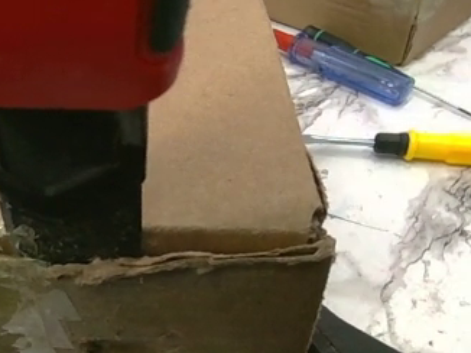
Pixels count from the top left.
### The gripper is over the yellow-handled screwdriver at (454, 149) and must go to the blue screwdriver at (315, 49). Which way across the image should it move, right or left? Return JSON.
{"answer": "left"}

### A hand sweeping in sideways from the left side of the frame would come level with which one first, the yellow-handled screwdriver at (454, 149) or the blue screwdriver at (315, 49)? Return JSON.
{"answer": "the blue screwdriver"}

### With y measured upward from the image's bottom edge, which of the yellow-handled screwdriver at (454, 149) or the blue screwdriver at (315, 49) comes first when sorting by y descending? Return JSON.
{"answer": "the blue screwdriver"}

